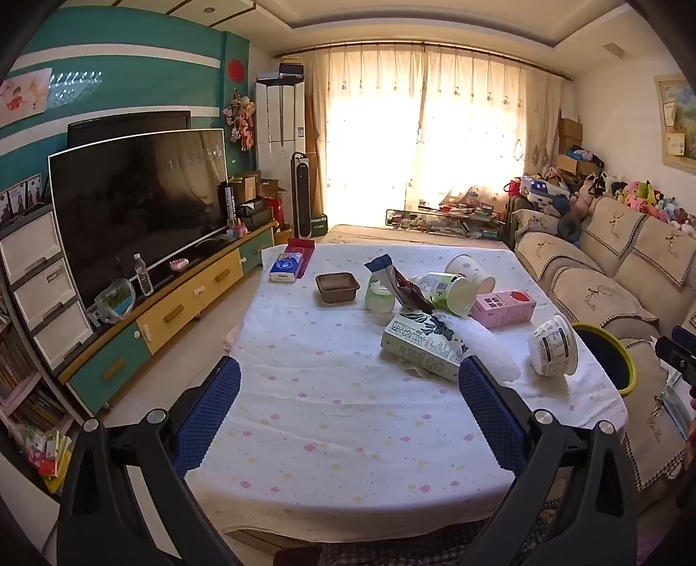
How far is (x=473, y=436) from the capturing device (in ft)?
0.767

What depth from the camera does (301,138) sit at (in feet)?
8.044

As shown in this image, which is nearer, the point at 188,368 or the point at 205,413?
the point at 205,413

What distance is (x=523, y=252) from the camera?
6.037 feet

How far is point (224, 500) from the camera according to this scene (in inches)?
6.80

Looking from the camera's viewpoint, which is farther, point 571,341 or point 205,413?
point 571,341

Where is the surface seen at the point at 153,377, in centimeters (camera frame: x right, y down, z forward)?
(-105.2, 49.6, 112.9)

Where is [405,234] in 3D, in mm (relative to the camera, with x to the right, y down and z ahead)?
(587, -521, 2558)

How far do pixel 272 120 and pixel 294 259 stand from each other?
2404 mm

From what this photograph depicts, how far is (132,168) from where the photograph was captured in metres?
1.089

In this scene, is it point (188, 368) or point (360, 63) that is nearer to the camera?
point (188, 368)

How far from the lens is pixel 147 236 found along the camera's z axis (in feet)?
4.347

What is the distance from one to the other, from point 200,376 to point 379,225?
2351 millimetres

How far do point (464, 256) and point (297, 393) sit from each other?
1.352 feet

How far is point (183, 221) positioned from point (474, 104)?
3.010 meters

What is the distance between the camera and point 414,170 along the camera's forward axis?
2.724 m

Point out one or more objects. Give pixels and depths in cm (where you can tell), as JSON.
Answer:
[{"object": "pink carton", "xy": [505, 308], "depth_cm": 38.4}, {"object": "brown tray", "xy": [337, 286], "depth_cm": 50.2}, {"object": "green carton", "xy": [420, 342], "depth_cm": 32.1}, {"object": "bin", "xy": [606, 358]}, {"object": "tipped white cup", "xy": [553, 346], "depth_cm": 26.2}, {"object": "bench", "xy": [348, 456], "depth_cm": 22.8}]

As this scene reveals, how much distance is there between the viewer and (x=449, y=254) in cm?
62.4
